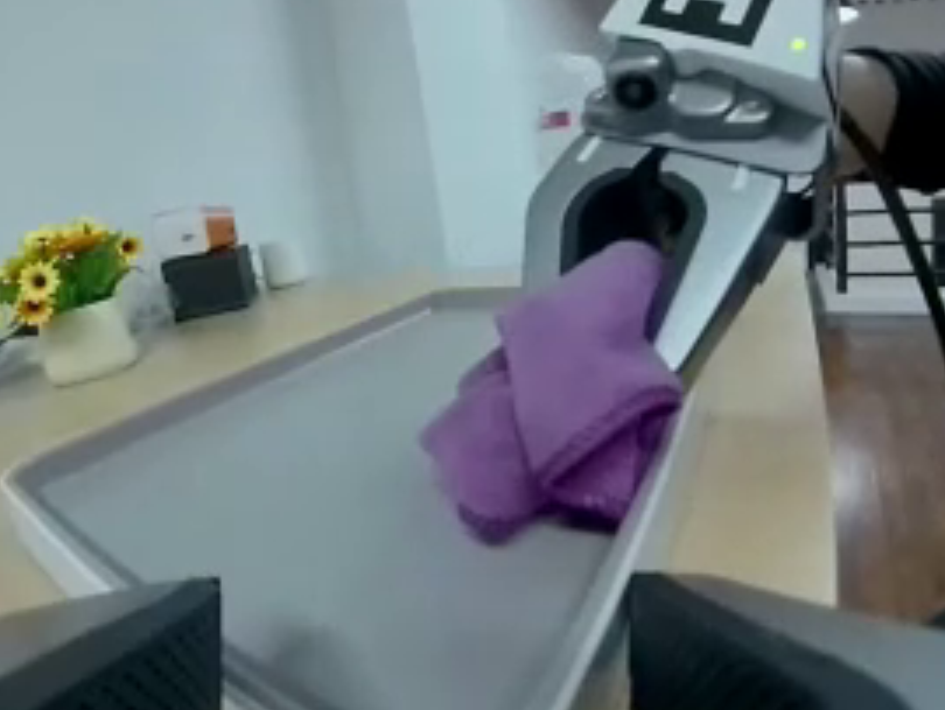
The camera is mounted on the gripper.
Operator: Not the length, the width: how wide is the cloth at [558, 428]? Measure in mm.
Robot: 52 millimetres
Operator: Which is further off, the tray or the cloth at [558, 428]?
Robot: the cloth
